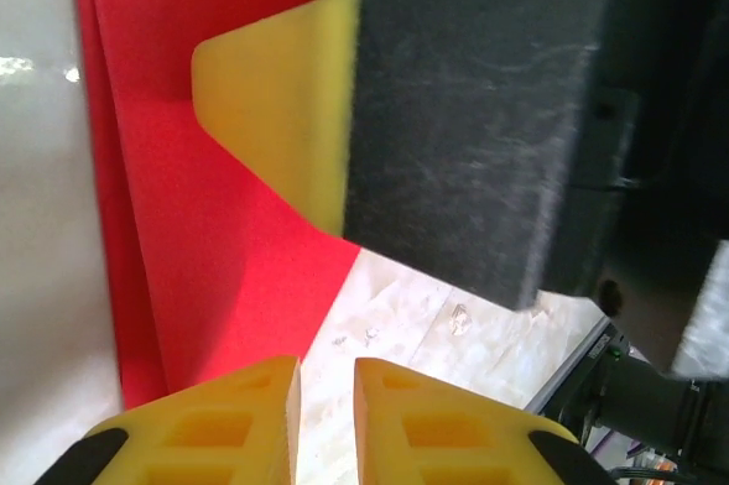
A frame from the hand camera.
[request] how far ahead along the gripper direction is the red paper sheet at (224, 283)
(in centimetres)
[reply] Around 2.9 centimeters.
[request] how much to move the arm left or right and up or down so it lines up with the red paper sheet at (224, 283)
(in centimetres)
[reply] Left 2.5 centimeters and up 0.2 centimeters.
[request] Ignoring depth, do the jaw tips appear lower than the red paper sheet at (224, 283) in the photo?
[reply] Yes.
